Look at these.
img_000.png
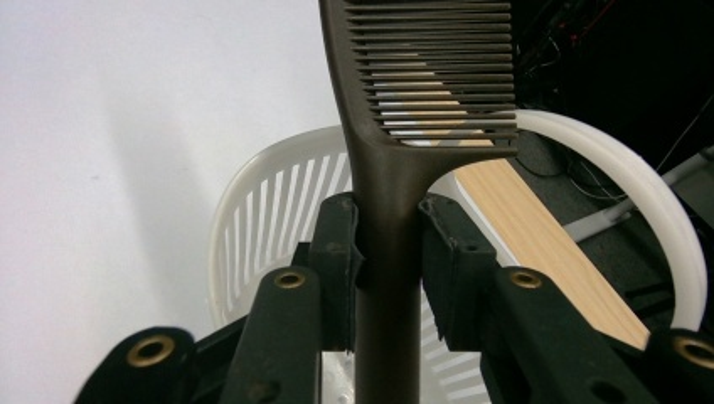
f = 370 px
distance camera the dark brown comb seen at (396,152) Maybe 82 millimeters.
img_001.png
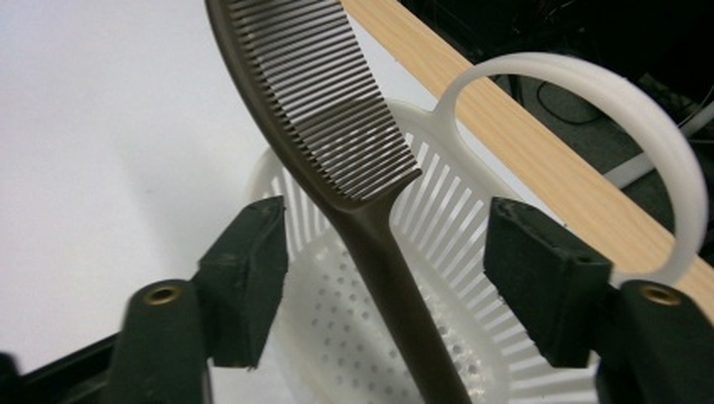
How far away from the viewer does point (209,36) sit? 310 millimeters, roughly.
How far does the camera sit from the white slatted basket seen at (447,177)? That's 159 millimeters.
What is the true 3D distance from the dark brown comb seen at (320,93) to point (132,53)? Approximately 259 millimeters.
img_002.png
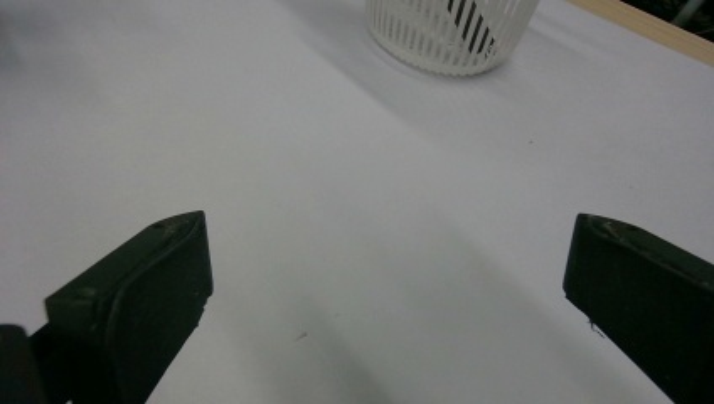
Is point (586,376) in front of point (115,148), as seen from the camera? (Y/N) Y
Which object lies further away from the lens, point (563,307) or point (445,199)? point (445,199)
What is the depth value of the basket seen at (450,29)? Estimated at 242 millimeters.
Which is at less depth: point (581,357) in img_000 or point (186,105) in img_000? Point (581,357) in img_000 is nearer the lens.
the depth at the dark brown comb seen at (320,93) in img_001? 105 millimeters.
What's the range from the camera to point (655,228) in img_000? Maybe 86 millimeters.
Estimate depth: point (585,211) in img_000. 1379 millimeters or so.
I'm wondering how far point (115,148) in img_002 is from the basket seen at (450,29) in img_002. About 229 millimeters.
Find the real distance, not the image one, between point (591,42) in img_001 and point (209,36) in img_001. I'd say 1541 millimeters.
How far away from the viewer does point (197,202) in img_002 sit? That's 208 millimeters.
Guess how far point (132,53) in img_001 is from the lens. Looks like 284 millimeters.
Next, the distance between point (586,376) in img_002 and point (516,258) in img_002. Straight line: 61 millimeters.
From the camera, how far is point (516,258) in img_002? It's roughly 197 millimeters from the lens.
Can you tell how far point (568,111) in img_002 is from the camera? 264 millimeters.
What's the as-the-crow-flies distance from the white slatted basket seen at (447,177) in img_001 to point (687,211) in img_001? Around 83 millimeters.
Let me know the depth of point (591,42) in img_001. About 1374 millimeters.
